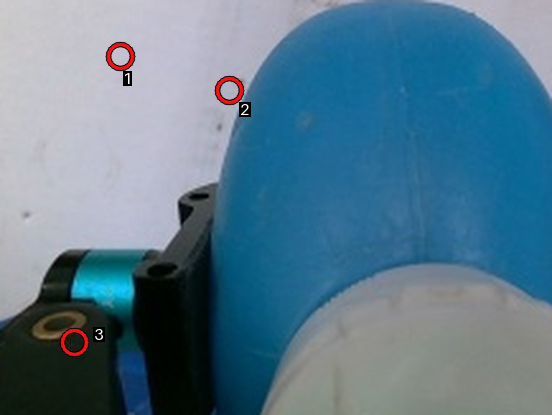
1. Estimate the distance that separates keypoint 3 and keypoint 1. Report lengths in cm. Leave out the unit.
33.0
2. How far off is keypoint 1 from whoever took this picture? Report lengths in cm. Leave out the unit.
37.3
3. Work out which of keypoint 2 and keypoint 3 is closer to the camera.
keypoint 3
